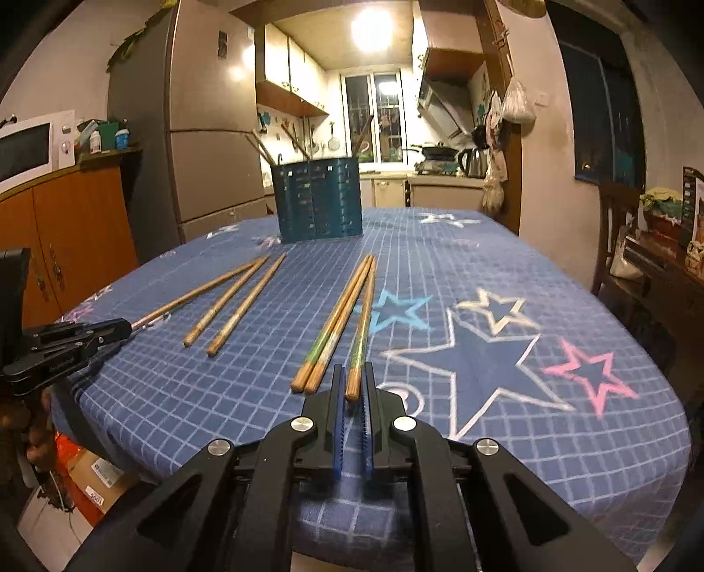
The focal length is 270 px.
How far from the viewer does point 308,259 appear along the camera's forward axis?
1.194 feet

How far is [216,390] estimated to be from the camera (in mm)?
145

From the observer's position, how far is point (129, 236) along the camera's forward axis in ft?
2.575

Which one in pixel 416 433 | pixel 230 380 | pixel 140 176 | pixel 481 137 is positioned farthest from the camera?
pixel 481 137

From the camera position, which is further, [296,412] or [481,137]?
[481,137]

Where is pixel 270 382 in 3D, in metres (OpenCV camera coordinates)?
(-0.048, 0.049, 0.153)

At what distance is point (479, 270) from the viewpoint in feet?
0.928

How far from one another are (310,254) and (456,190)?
53.74 inches

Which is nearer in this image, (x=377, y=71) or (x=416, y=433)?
(x=416, y=433)

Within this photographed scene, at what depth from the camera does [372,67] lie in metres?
2.488

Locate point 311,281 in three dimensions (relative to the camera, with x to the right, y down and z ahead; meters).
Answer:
(-0.042, -0.019, 0.289)

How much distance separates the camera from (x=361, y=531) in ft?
0.236

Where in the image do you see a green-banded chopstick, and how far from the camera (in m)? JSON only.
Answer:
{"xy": [362, 326], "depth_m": 0.197}

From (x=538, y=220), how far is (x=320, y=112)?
2.783 m

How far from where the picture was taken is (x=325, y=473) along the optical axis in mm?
61

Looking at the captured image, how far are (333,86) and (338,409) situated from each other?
3823mm

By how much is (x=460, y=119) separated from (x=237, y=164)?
1.715 metres

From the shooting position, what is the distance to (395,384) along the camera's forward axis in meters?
0.144
